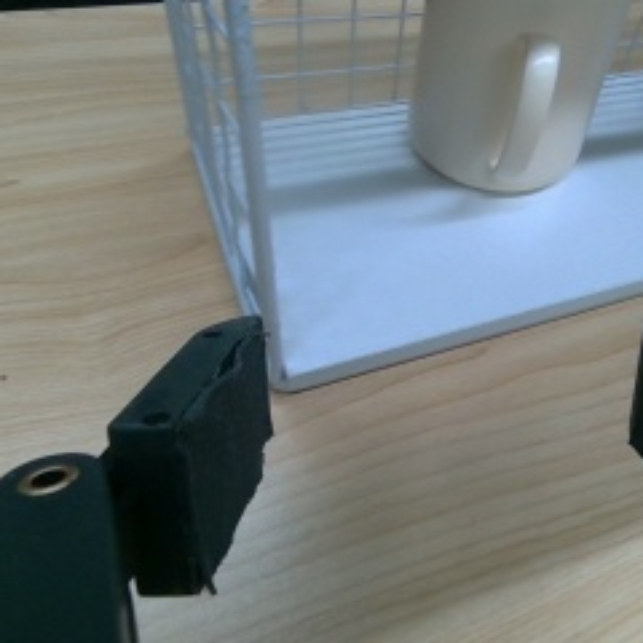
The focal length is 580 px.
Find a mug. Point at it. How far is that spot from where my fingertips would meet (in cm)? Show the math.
Where the fingertips would meet: pixel (443, 360), depth ≈ 11.4 cm
Mug: pixel (513, 54), depth ≈ 21.5 cm
Ahead = object depth - fingertip depth = 21.5 - 11.4 = 10.1 cm
Right of the fingertips ≈ 3.5 cm
Down from the fingertips ≈ -10.7 cm
Straight-line distance = √(ahead² + right² + down²) = √(10.1² + 3.5² + (-10.7)²) = 15.1 cm
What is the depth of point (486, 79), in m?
0.225
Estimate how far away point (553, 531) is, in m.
0.187
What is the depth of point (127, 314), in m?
0.223
